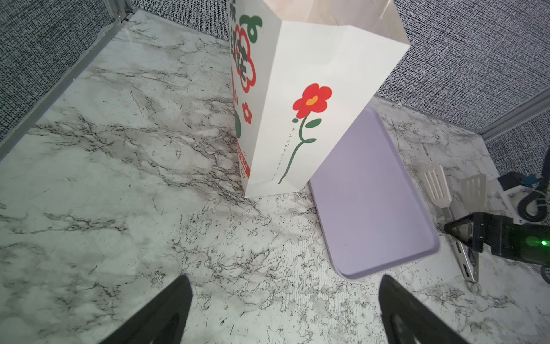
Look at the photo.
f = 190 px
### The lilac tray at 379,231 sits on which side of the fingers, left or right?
right

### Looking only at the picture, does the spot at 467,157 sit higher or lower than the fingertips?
higher

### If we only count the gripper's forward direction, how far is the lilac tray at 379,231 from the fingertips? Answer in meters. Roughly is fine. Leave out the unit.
0.24

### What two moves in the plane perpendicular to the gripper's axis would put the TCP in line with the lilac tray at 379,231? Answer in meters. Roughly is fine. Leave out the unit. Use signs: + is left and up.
(-0.20, -0.18)

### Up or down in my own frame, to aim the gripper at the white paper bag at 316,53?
up

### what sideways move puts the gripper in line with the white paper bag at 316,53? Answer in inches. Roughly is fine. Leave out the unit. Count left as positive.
-1

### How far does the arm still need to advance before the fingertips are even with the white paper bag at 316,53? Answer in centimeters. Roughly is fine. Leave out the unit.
10

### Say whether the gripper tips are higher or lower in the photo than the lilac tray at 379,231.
lower

